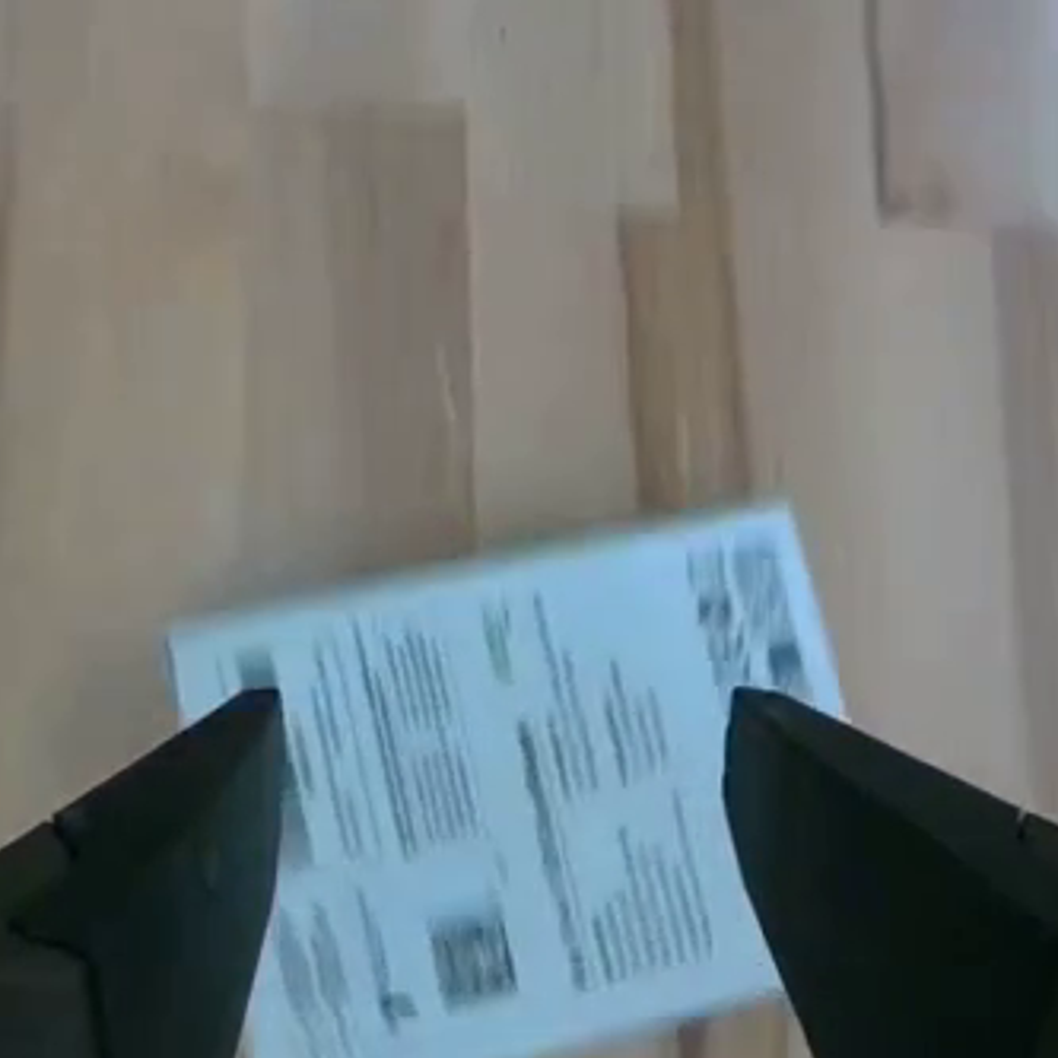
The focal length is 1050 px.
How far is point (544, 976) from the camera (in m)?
0.178
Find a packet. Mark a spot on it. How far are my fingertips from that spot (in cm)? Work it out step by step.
Where the fingertips would meet: at (526, 744), depth ≈ 10.9 cm
Packet: at (513, 808), depth ≈ 18.1 cm
Forward = object depth - fingertip depth = 18.1 - 10.9 = 7.2 cm
Right of the fingertips ≈ 0.5 cm
Down from the fingertips ≈ 2.4 cm
Total distance = √(forward² + right² + down²) = √(7.2² + 0.5² + 2.4²) = 7.6 cm
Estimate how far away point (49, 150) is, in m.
0.202
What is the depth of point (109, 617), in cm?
19.3
